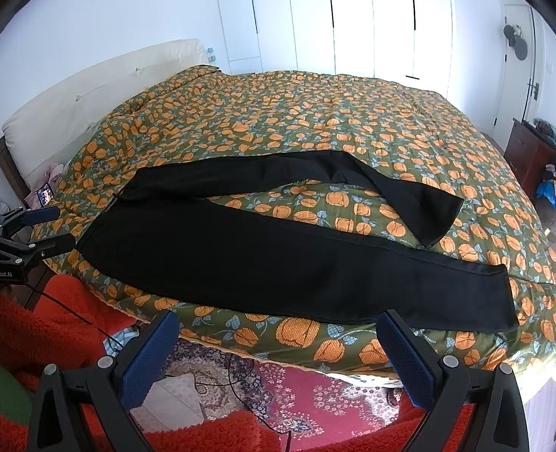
depth from camera for the spot at 460,234
a. 34.6 centimetres
b. 65.2 centimetres
a.
Give me the range from the camera to the spot at 333,198.
a. 44.9 centimetres
b. 23.3 centimetres
c. 86.5 centimetres
d. 12.1 centimetres
a.
For this image, determine the depth of the spot at 169,77.
a. 122.9 centimetres
b. 64.2 centimetres
c. 33.6 centimetres
d. 235.3 centimetres
a.
Depth reading at the spot at 267,417?
a. 12.3 centimetres
b. 51.8 centimetres
c. 25.3 centimetres
b.
For this image, determine the depth of the spot at 288,146.
a. 121.4 centimetres
b. 63.4 centimetres
c. 33.1 centimetres
b.
